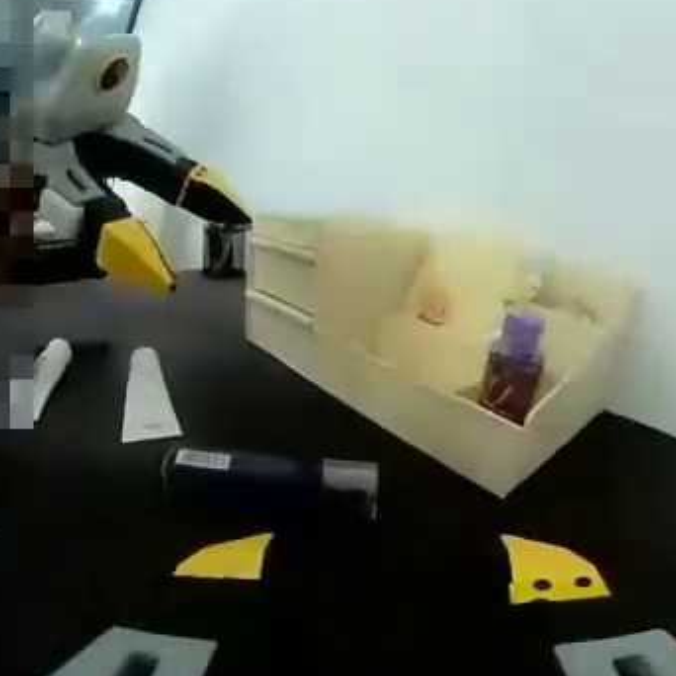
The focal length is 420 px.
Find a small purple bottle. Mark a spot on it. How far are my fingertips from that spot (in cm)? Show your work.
Where the fingertips would meet: at (427, 518), depth ~ 12.8 cm
Small purple bottle: at (512, 368), depth ~ 26.1 cm
Ahead = object depth - fingertip depth = 26.1 - 12.8 = 13.3 cm
Right of the fingertips ~ 6.6 cm
Down from the fingertips ~ -4.2 cm
Distance = sqrt(ahead**2 + right**2 + down**2) = sqrt(13.3**2 + 6.6**2 + (-4.2)**2) = 15.4 cm
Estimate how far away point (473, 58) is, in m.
0.436
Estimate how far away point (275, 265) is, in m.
0.401
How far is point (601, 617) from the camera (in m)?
0.069
